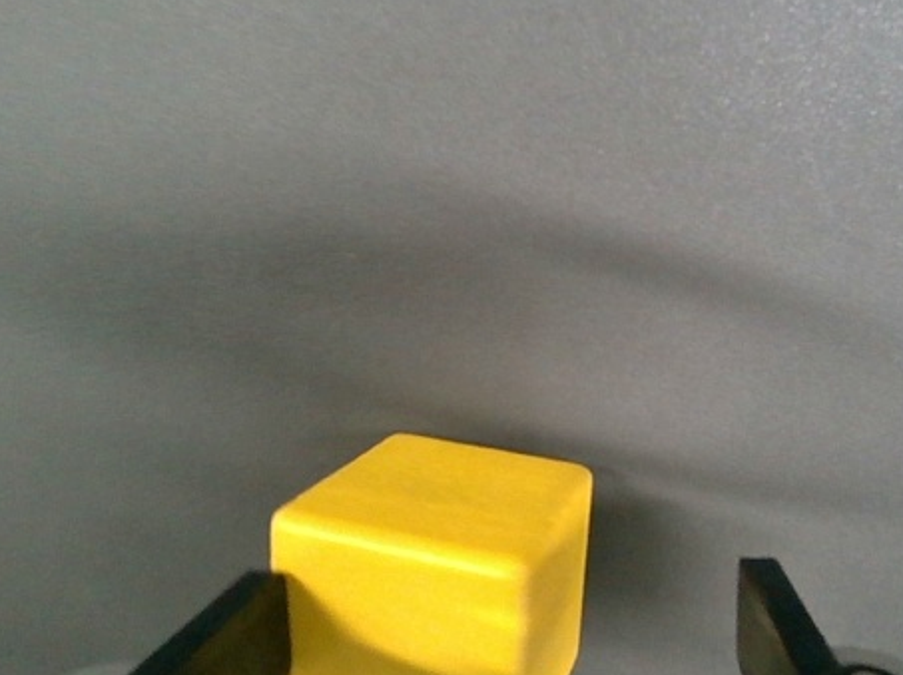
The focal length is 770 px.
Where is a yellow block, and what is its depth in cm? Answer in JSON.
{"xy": [433, 560], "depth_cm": 13.0}
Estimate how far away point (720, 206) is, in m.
0.169
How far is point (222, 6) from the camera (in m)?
0.166
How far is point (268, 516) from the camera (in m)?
0.186
